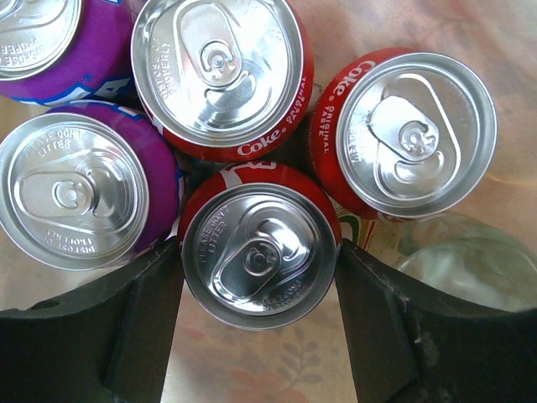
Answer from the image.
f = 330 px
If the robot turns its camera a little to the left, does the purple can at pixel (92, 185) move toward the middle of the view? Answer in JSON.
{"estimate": "yes"}

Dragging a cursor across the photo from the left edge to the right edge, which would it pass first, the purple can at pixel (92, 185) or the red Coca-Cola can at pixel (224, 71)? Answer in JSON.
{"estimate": "the purple can"}

